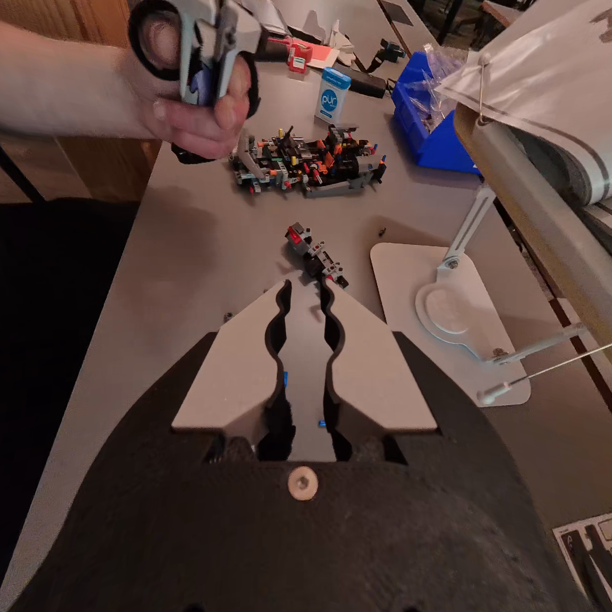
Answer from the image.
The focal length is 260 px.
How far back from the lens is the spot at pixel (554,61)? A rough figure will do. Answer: 19 centimetres
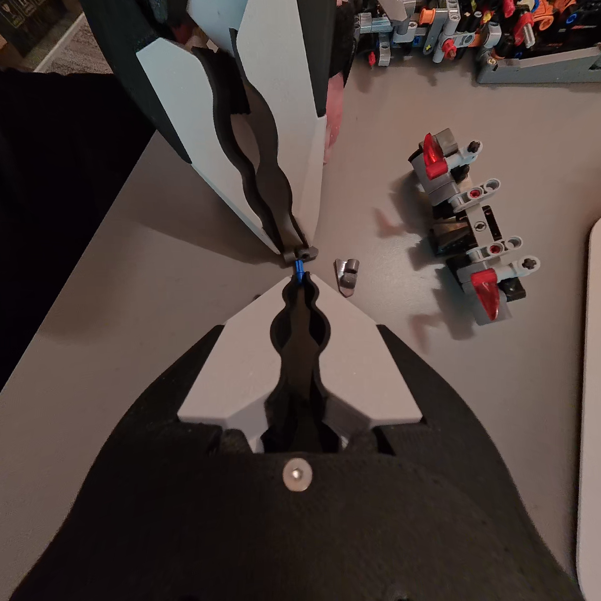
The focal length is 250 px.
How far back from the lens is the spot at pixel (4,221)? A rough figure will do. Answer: 16 centimetres
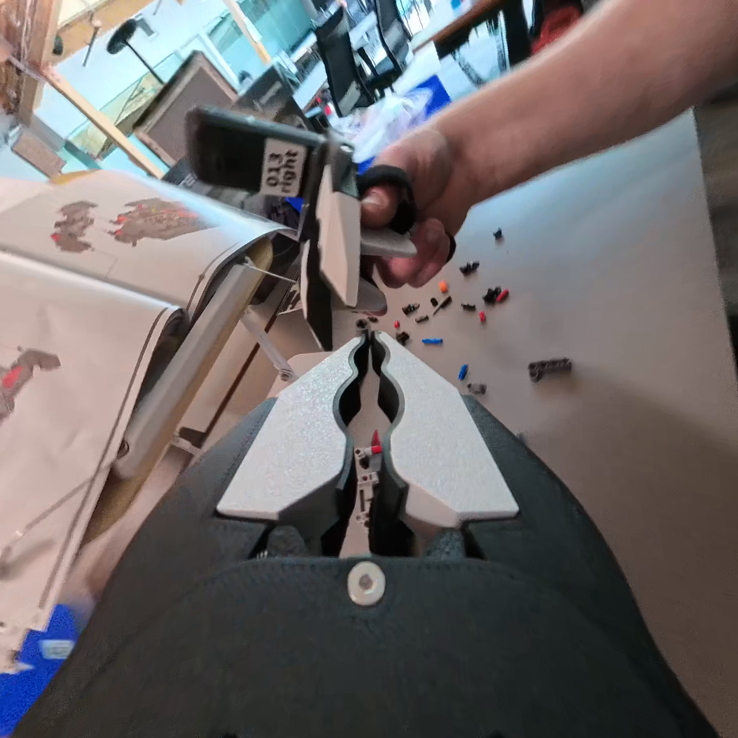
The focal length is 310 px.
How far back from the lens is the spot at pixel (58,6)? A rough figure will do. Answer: 378 centimetres
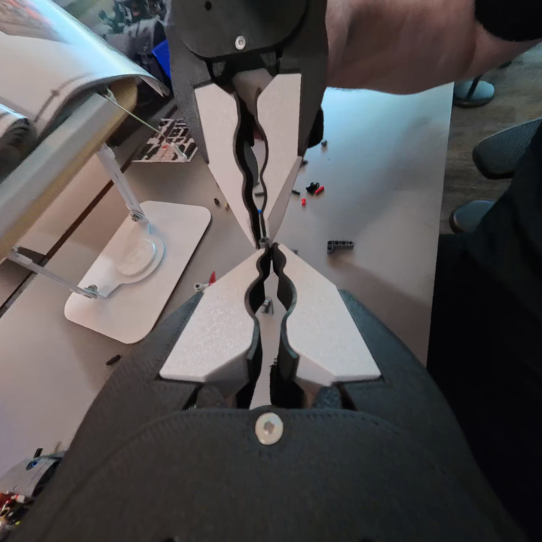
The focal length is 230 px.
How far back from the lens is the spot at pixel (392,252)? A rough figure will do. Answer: 27 centimetres
